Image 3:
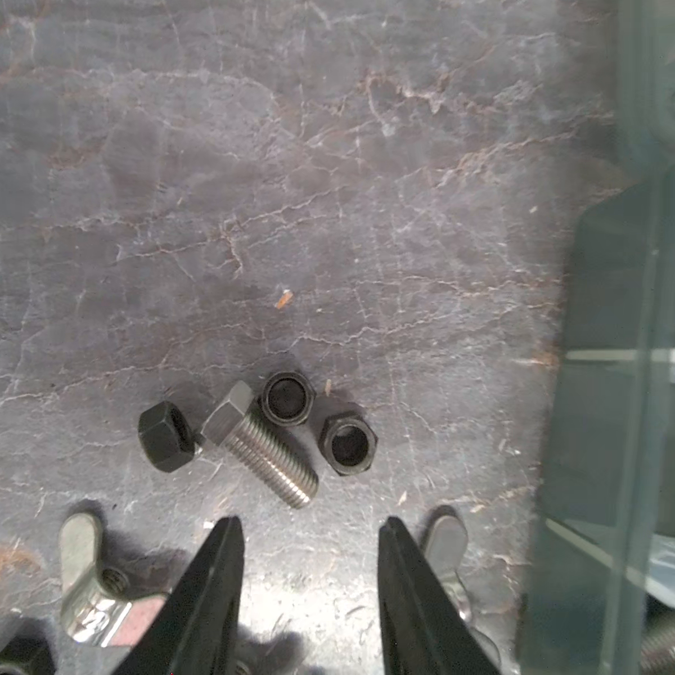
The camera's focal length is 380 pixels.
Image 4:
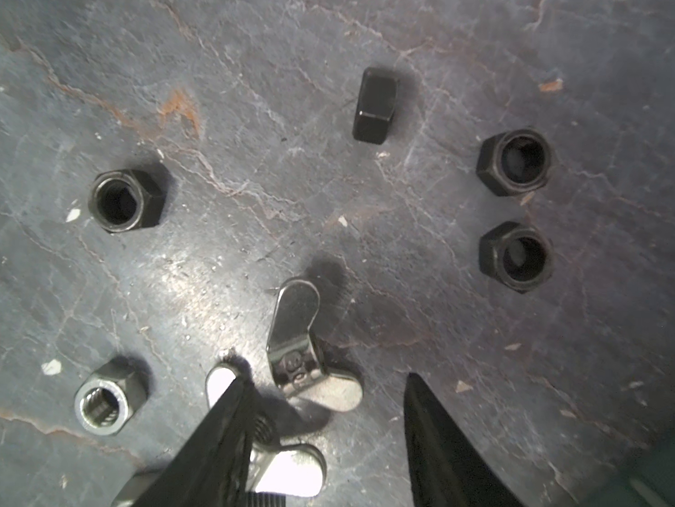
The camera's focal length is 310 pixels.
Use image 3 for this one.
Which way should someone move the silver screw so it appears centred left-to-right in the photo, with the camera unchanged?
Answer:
right
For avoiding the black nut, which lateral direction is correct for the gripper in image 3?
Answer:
right
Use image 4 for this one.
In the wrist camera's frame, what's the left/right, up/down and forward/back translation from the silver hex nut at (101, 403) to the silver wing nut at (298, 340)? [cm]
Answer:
7.6 right; 2.5 up; 0.6 back
